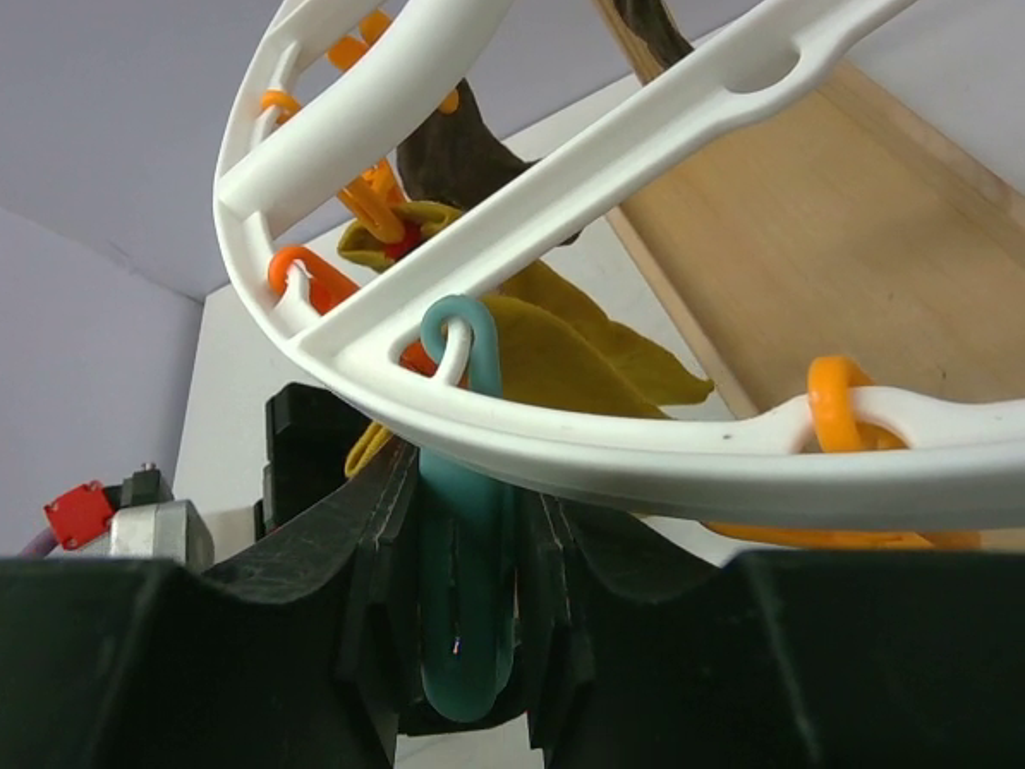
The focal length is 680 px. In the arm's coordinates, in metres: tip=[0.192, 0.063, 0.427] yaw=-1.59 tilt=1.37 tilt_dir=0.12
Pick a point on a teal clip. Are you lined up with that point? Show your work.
Teal clip: at (466, 519)
Spot straight below the gripper: (459, 439)
Offset right in the image ~ 0.018 m
Offset up in the image ~ -0.025 m
Image right, in the arm's axes = (cos(yaw), sin(yaw)) = (cos(-1.59), sin(-1.59)) = (-0.019, -1.000)
Image up, in the arm's axes = (-sin(yaw), cos(yaw)) = (1.000, -0.019)
Move = offset right * image right + offset up * image up = 0.018 * (-0.019, -1.000) + (-0.025) * (1.000, -0.019) = (-0.025, -0.018) m
Goal = tip + move = (0.192, 0.063) + (-0.025, -0.018) = (0.167, 0.045) m
Length of the move = sqrt((-0.025)**2 + (-0.018)**2) = 0.031 m
Lined up (within 0.02 m)? 0.031 >= 0.02, so no
